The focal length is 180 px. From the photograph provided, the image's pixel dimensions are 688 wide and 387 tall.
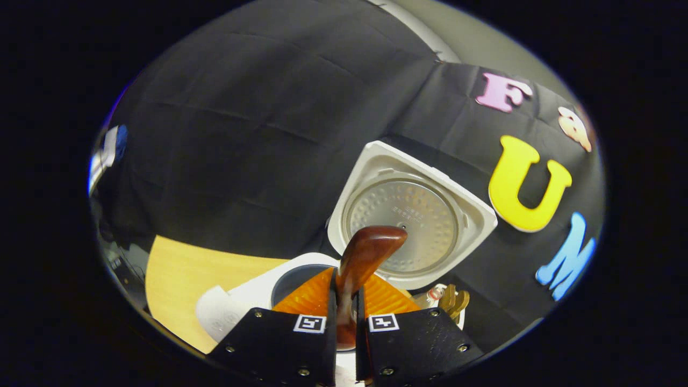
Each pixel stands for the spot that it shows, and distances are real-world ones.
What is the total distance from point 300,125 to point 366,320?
0.71 metres

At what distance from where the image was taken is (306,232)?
973mm

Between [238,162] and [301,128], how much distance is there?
0.991 ft

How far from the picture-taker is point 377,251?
0.08 meters

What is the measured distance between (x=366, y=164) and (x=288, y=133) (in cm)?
51.5

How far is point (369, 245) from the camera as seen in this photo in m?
0.08

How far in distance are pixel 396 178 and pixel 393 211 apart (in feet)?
0.18

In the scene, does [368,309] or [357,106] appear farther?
[357,106]

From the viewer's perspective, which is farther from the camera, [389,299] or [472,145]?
[472,145]

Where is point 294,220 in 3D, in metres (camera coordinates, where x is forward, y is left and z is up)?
(0.960, 0.290, -0.153)

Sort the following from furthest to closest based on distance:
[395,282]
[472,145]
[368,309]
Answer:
[472,145] → [395,282] → [368,309]

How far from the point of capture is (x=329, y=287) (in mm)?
104

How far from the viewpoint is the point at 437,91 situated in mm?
584

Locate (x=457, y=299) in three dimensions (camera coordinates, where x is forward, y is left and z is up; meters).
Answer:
(0.261, -0.254, -0.261)

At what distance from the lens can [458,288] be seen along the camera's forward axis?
0.43 m

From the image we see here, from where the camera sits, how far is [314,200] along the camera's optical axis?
3.051 feet

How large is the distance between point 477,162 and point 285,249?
1.14 metres

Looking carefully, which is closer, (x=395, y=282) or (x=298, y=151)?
(x=395, y=282)

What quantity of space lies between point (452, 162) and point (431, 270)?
1.622 feet

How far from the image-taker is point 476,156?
0.48 meters

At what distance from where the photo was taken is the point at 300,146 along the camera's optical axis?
0.69 metres

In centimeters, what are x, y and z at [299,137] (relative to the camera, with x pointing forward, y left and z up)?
(66.1, 18.8, 28.1)

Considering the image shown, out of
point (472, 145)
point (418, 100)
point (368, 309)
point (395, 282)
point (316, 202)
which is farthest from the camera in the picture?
point (316, 202)
